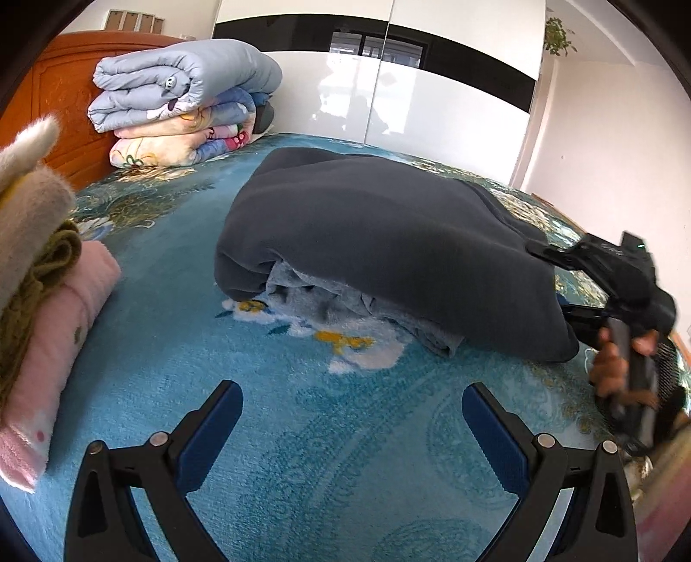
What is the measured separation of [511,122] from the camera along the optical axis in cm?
119.1

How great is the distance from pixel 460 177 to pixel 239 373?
1105 millimetres

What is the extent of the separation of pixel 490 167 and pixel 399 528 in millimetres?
1890

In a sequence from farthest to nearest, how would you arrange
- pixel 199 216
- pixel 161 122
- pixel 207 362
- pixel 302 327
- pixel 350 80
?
1. pixel 350 80
2. pixel 161 122
3. pixel 199 216
4. pixel 302 327
5. pixel 207 362

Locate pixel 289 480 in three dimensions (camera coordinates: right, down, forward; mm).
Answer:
(-33, 100, 122)

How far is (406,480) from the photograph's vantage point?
12.9 centimetres

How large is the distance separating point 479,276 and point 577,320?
165mm

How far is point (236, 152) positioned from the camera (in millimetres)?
744

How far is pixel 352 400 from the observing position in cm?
17.2

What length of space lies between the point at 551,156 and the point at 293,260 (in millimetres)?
3447

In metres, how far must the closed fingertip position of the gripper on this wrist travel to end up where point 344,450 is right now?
0.06

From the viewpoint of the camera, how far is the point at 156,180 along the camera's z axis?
0.49 meters

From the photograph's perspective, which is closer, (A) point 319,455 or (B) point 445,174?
(A) point 319,455

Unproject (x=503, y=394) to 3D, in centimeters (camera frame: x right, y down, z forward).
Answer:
(12.8, 7.6, 18.3)

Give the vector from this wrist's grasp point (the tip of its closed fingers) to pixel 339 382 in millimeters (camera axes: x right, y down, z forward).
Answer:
(-6, 22, 51)

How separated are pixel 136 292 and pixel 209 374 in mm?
142

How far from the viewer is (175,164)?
1.878 feet

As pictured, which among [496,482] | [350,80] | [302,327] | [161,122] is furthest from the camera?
[350,80]

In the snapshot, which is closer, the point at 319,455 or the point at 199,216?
the point at 319,455

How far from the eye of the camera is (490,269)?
18.4 cm

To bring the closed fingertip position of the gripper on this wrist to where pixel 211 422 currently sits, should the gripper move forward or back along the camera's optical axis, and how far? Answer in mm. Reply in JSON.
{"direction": "back", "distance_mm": 54}

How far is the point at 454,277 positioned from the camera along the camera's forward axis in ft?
0.61

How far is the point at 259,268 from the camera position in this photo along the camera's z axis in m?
0.20

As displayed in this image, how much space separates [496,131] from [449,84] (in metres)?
0.43

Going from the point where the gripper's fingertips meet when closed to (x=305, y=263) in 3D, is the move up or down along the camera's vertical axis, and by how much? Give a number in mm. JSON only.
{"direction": "up", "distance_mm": 62}

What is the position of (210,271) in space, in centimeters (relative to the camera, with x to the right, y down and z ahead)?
(-14.8, -3.3, 25.5)

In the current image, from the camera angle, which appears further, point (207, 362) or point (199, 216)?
point (199, 216)
